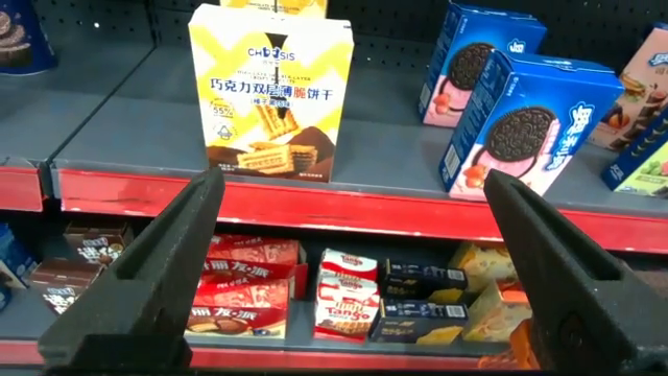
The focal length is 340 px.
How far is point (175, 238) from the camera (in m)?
0.087
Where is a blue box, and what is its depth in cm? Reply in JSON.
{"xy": [544, 97], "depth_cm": 27.7}
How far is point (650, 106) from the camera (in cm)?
42.3
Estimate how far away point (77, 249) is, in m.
0.585
